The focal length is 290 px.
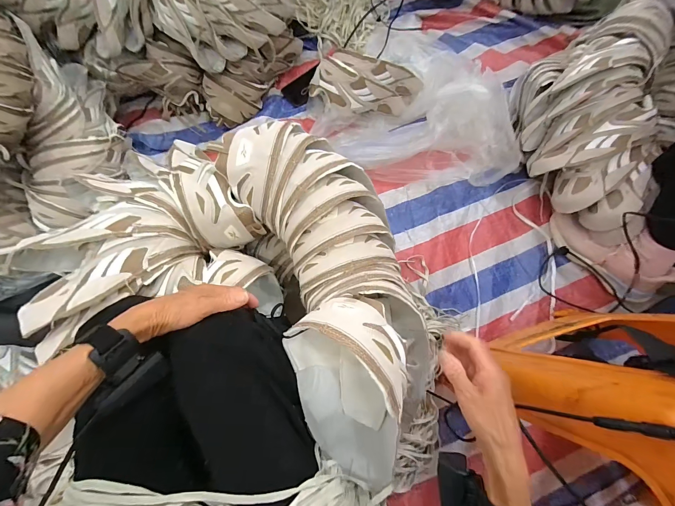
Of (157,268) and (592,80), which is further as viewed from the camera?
(592,80)

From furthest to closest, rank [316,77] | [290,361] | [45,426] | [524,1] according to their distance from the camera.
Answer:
[524,1] → [316,77] → [290,361] → [45,426]

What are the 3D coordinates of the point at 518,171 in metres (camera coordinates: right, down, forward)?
(0.473, -0.213, 0.771)

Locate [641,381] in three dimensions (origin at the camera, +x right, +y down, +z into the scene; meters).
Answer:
(0.296, 0.125, 0.286)

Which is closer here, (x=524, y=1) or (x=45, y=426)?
(x=45, y=426)

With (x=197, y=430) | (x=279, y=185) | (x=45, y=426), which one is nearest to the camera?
(x=45, y=426)

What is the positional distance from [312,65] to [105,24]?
486 mm

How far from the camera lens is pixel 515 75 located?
2.664 feet

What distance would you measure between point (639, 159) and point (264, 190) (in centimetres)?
73.6

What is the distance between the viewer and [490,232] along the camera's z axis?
74.0cm

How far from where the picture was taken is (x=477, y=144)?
734 mm

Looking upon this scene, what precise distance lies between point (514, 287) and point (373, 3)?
0.898 metres

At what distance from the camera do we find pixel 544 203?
29.63 inches

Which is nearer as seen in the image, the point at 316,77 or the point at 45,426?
the point at 45,426

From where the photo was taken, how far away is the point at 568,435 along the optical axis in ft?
1.124

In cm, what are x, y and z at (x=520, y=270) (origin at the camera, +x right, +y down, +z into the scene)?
(44.2, 4.3, 71.3)

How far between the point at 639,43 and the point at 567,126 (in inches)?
7.13

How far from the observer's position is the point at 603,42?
0.591m

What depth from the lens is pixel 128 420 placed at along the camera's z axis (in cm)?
31.2

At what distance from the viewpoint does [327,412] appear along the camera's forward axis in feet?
1.436

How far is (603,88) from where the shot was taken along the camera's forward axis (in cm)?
58.7

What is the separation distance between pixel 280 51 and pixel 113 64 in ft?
1.285

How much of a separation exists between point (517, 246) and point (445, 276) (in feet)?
0.651
